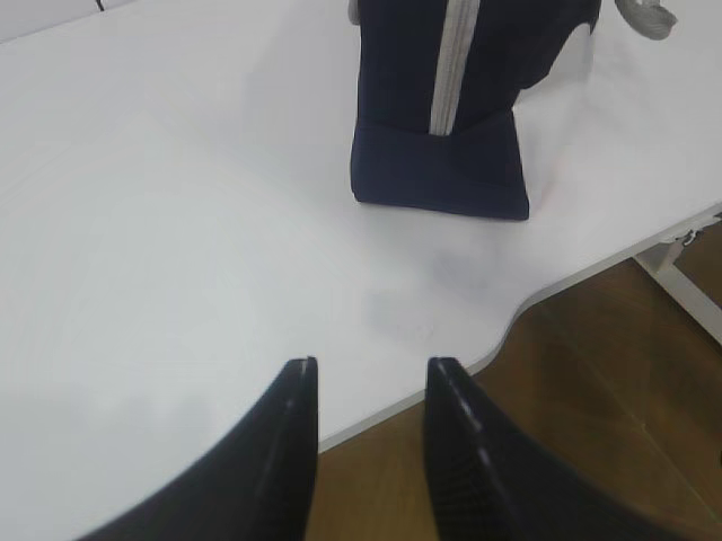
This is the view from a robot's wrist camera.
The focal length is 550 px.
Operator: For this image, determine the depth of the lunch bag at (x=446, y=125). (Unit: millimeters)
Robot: 354
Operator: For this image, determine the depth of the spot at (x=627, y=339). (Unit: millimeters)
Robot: 1209
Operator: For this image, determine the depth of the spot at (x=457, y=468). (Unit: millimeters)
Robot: 89
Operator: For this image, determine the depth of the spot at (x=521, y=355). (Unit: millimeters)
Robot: 1203
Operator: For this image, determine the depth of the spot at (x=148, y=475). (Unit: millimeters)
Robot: 341
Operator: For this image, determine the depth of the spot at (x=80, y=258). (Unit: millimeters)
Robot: 450
